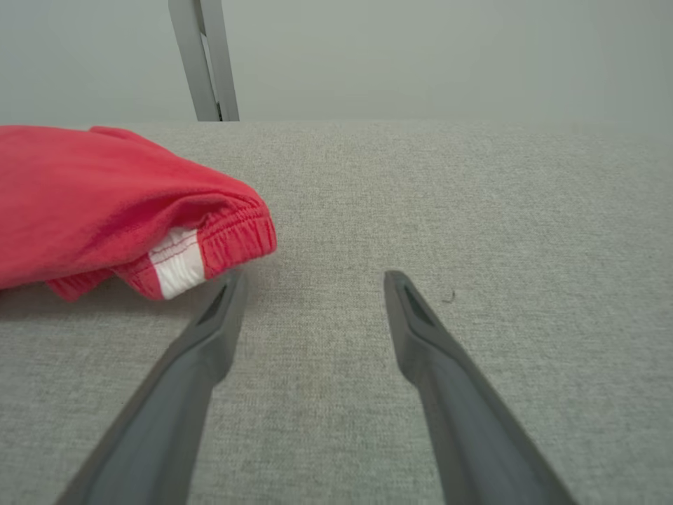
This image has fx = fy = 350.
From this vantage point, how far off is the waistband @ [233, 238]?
0.124 m
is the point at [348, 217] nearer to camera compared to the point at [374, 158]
yes
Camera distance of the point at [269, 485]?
0.107 m
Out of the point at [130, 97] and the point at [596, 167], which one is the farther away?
the point at [130, 97]
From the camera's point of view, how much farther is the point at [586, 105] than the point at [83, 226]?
0.477 m
